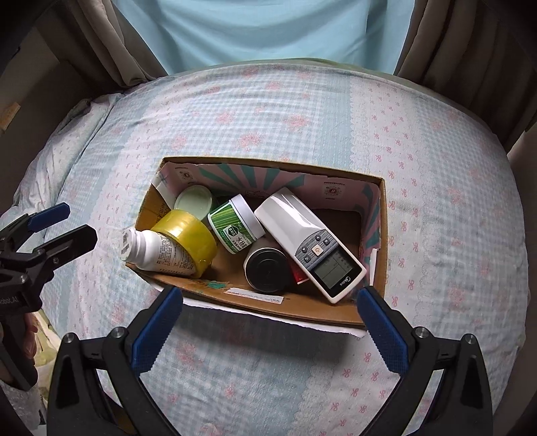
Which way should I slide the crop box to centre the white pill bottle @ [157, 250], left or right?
Left.

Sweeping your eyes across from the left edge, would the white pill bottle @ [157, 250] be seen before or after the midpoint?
Before.

